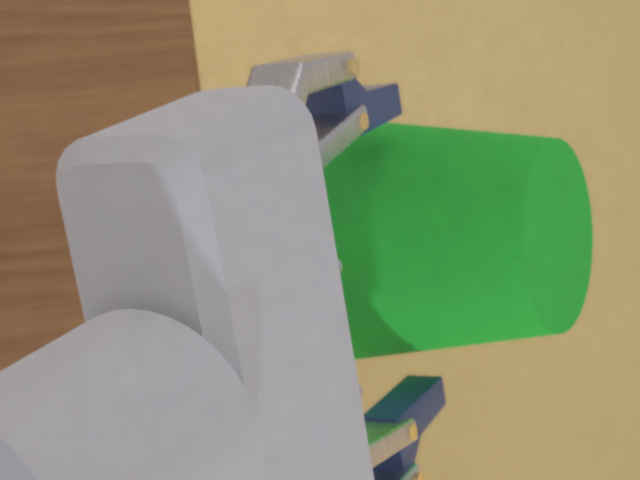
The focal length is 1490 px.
real distance the cup located at (458, 237) to the spot at (338, 245): 3.6 centimeters
estimated depth of the spot at (201, 192): 31.6 centimeters
lens-to-cup located at (458, 237) distance: 41.0 centimeters
the spot at (338, 245) observed depth: 42.4 centimeters
